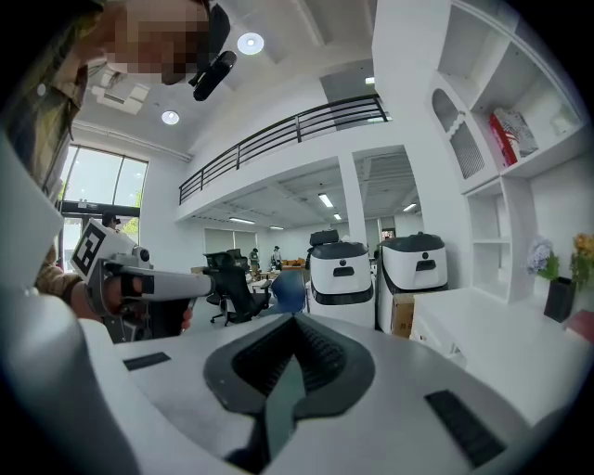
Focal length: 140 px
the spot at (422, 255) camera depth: 2.7 feet.
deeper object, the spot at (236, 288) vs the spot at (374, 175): The spot at (374, 175).
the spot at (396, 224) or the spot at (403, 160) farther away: The spot at (396, 224).
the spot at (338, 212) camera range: 16.3 feet.
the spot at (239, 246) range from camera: 18.6 feet.
